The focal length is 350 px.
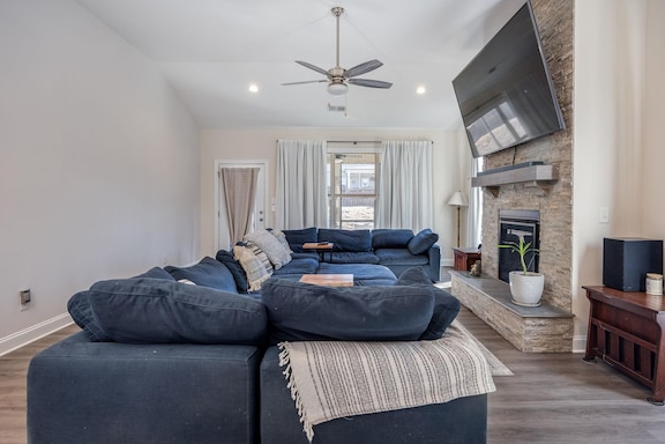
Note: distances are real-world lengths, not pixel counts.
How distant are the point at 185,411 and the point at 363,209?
6.10 metres

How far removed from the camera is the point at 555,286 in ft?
9.86

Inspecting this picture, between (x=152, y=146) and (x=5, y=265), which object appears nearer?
(x=5, y=265)

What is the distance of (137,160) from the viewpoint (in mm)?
4825

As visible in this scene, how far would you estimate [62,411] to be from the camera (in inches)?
48.5

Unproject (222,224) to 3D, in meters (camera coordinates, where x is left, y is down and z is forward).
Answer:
(2.21, 0.06, 7.15)

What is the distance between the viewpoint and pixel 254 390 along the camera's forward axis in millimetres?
1241

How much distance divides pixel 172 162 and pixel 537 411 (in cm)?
579

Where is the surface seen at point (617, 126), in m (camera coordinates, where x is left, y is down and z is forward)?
(-2.27, -0.76, 2.78)

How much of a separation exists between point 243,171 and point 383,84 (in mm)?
3830

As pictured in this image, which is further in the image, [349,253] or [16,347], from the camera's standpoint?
[349,253]

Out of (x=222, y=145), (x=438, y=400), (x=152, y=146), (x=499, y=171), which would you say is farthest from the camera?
(x=222, y=145)

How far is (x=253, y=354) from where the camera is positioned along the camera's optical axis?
1.27 m

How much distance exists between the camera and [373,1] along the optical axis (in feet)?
11.7

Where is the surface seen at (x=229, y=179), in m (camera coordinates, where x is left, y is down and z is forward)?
(2.04, -0.83, 7.04)

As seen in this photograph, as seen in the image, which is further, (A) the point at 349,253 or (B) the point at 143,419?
(A) the point at 349,253

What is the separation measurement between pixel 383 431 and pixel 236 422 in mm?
512

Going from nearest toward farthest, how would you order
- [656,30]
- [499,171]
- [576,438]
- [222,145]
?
1. [576,438]
2. [656,30]
3. [499,171]
4. [222,145]

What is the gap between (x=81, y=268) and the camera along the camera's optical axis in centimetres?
373

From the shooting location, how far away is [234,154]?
7.06 m

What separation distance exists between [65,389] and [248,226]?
583 cm

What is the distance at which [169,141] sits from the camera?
5.71 meters

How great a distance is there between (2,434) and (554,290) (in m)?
3.83
